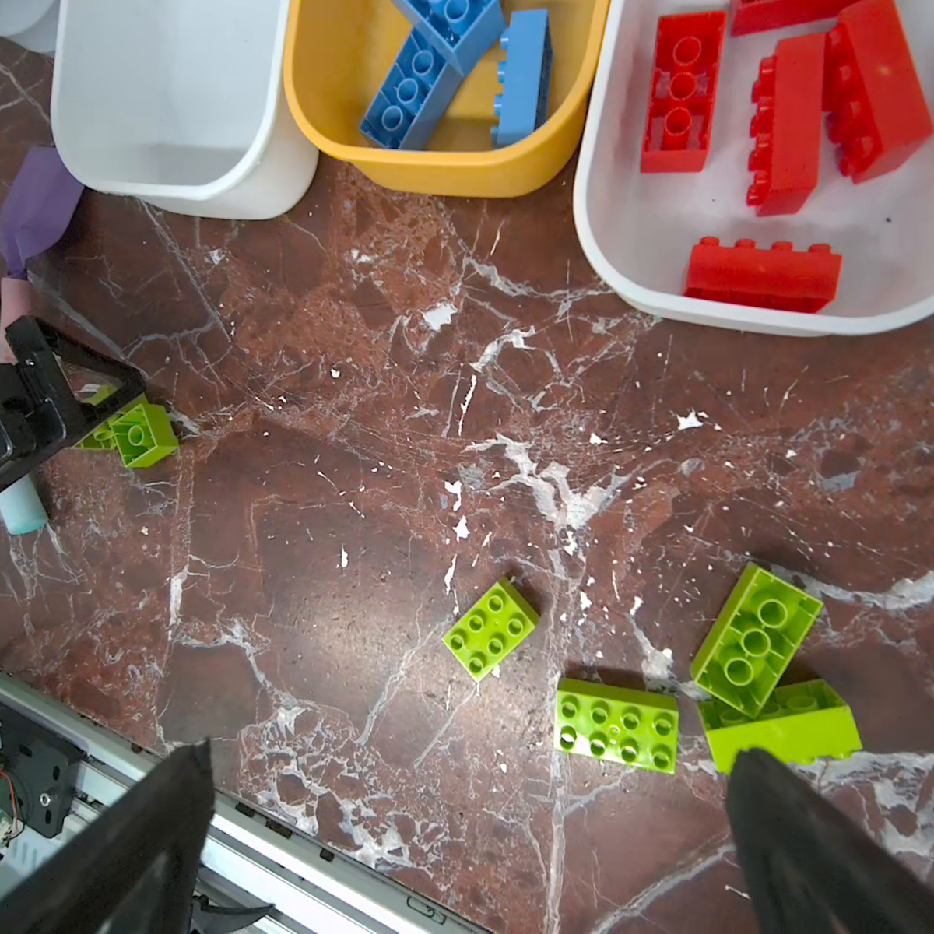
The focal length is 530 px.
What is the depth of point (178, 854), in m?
0.083
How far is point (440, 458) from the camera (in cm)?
32.7
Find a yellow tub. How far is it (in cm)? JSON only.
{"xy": [344, 36], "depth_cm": 30.9}
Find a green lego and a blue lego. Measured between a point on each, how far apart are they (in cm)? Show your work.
Green lego: at (614, 725), depth ≈ 28.2 cm
Blue lego: at (520, 105), depth ≈ 27.5 cm
Gap in the image plane ≈ 31.0 cm
Depth gap = 28.2 - 27.5 = 0.7 cm
Distance = √(gap in the image plane² + depth gap²) = √(31.0² + 0.7²) = 31.0 cm
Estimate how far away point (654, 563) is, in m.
0.293
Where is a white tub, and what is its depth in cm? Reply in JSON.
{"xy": [173, 124], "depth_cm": 37.6}
